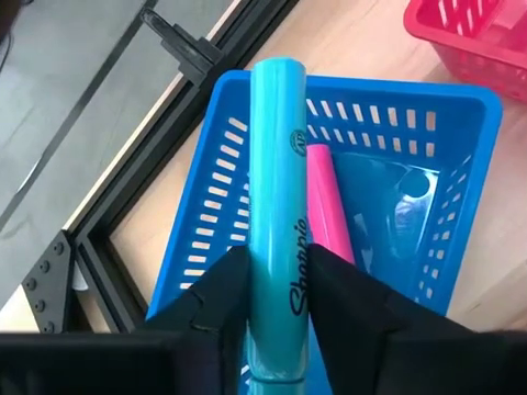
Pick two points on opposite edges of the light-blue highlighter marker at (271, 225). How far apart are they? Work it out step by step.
True size: about 1.5 cm
Edges: (249, 225), (305, 226)
Size in pixels = sqrt((305 - 249)^2 + (226 - 225)^2) = 56 px
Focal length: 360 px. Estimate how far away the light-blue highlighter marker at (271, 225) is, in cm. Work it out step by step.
Distance from the camera = focal length * true size / size in pixels = 360 * 1.5 / 56 = 9.6 cm
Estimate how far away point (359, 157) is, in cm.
17.8
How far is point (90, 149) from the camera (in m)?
1.69
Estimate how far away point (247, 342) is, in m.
0.09
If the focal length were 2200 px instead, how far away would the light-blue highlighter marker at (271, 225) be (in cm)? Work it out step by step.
Distance from the camera = focal length * true size / size in pixels = 2200 * 1.5 / 56 = 58.9 cm
